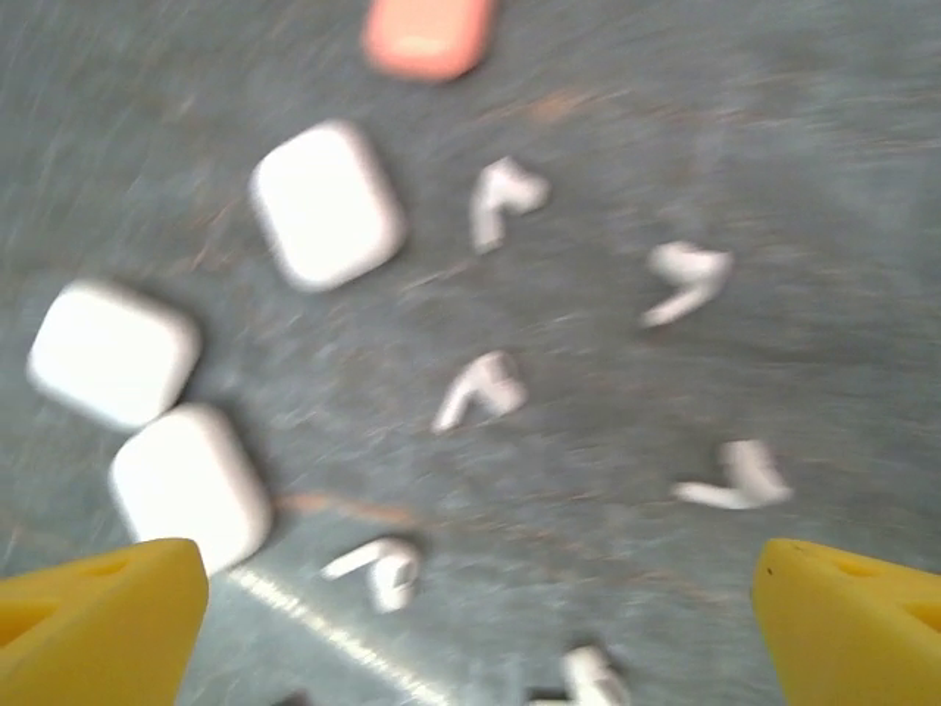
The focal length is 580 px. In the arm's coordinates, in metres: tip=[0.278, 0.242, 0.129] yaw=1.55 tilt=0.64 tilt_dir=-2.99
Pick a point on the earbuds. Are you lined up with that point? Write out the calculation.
Earbuds: at (478, 389)
Where the gripper would land if lowered vertically: (519, 501)
Error right in the picture ~ -0.014 m
Error up in the picture ~ 0.040 m
Picture right, in the arm's axes = (cos(yaw), sin(yaw)) = (cos(1.55), sin(1.55)) = (0.021, 1.000)
Picture up, in the arm's axes = (-sin(yaw), cos(yaw)) = (-1.000, 0.021)
Move = error right * picture right + error up * picture up = -0.014 * (0.021, 1.000) + 0.040 * (-1.000, 0.021) = (-0.040, -0.013) m
Goal = tip + move = (0.278, 0.242) + (-0.040, -0.013) = (0.238, 0.229) m
Distance to move = sqrt((-0.040)**2 + (-0.013)**2) = 0.042 m
Lined up (within 0.02 m)? 0.042 >= 0.02, so no
